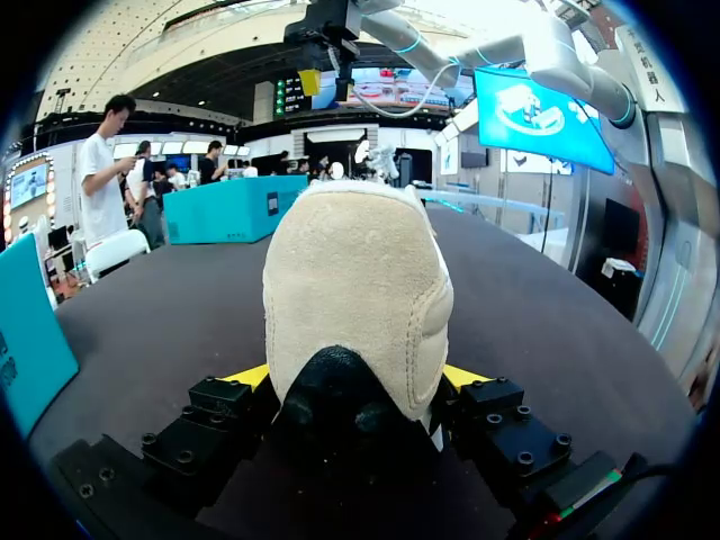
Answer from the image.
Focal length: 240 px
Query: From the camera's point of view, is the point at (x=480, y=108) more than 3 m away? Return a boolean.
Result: false
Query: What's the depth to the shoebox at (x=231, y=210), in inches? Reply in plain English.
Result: The shoebox at (x=231, y=210) appears at a camera distance of 17.3 in.
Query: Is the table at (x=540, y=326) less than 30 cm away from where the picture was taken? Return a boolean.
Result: true
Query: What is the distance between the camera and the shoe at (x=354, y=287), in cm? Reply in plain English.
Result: In this image, the depth of the shoe at (x=354, y=287) is roughly 6.8 cm.
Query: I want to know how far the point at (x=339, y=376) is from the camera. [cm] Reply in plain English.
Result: The point at (x=339, y=376) sits 6.2 cm from the camera.
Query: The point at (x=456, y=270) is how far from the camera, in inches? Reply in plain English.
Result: Measured from the camera, the point at (x=456, y=270) is 12.9 in away.
